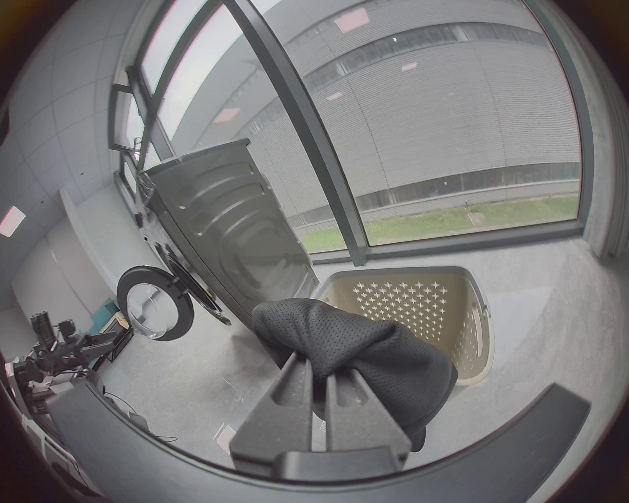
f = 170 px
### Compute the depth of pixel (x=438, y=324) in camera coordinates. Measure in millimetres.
about 411 mm

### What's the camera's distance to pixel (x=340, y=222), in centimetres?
about 87.2 cm

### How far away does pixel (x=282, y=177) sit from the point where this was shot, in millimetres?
about 1008 mm

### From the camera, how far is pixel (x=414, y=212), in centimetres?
about 82.6 cm

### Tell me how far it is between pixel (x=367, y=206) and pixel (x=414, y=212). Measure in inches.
about 10.2 in

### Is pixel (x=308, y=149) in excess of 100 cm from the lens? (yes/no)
no

